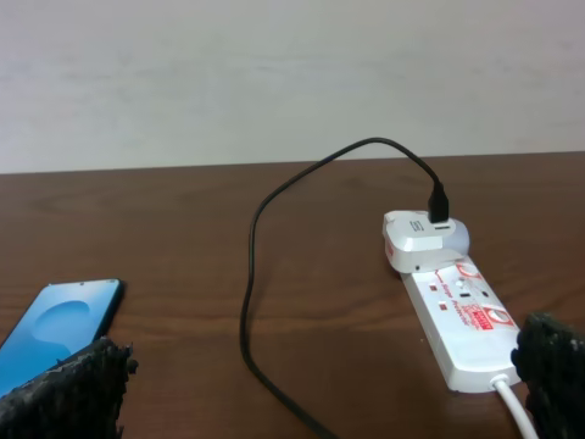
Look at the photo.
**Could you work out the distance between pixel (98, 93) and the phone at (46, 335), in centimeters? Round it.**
Approximately 37 cm.

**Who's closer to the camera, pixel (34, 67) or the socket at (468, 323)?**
The socket at (468, 323).

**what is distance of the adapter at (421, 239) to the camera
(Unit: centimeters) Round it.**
Approximately 34 cm.

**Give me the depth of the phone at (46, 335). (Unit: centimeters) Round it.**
Approximately 32 cm.

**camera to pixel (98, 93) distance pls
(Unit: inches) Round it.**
Approximately 22 in.

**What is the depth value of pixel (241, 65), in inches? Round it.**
Approximately 22 in.

